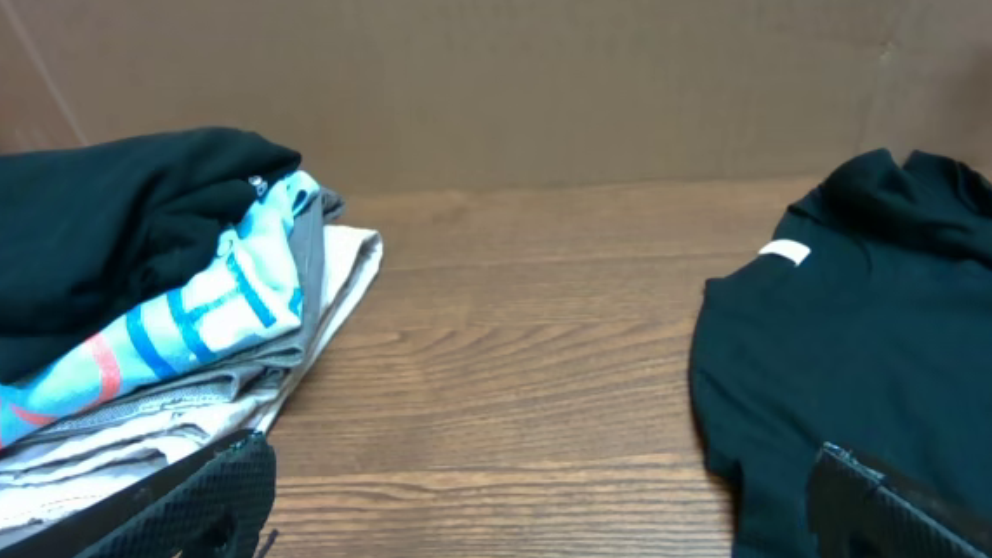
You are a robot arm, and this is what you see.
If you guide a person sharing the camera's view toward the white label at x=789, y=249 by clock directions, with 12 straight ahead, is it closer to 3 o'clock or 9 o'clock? 3 o'clock
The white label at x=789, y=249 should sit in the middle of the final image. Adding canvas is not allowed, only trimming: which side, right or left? left
